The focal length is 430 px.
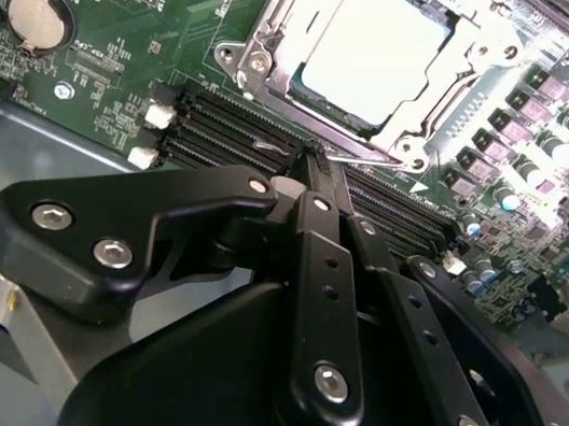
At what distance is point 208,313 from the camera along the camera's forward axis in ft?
0.26

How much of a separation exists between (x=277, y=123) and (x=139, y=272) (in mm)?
118

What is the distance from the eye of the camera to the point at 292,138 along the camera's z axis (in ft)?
0.60

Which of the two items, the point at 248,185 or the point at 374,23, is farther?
the point at 374,23

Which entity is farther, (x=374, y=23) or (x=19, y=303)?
(x=374, y=23)

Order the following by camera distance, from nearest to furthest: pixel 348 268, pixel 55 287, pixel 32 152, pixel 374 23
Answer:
1. pixel 55 287
2. pixel 348 268
3. pixel 374 23
4. pixel 32 152

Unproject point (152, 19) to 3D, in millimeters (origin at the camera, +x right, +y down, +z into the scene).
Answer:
(-50, -73, 160)

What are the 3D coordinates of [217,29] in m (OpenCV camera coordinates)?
(-0.026, -0.070, 0.161)

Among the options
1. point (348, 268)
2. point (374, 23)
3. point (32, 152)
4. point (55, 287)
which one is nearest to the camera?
point (55, 287)

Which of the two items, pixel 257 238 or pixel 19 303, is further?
pixel 257 238

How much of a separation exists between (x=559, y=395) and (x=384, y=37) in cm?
12.3

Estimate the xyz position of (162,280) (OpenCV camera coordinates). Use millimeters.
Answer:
(-28, 16, 99)

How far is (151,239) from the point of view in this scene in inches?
3.20

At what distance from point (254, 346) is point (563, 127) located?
173 mm

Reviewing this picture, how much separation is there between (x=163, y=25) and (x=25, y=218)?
0.12 metres

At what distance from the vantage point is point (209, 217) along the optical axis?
101mm

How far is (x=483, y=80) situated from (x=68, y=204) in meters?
0.16

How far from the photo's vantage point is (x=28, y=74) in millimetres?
173

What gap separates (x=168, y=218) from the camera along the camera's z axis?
0.295ft

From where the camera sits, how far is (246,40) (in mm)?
163

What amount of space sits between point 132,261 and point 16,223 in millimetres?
19

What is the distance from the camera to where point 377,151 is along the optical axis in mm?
185

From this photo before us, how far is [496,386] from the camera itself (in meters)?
0.10
